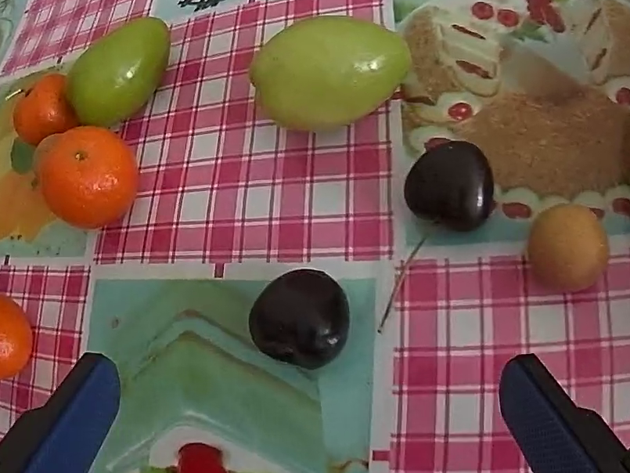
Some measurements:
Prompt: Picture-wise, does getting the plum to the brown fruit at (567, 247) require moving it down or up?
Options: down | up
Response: up

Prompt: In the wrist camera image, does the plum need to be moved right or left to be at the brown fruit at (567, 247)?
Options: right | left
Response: right

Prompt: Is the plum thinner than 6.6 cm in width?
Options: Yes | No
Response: Yes

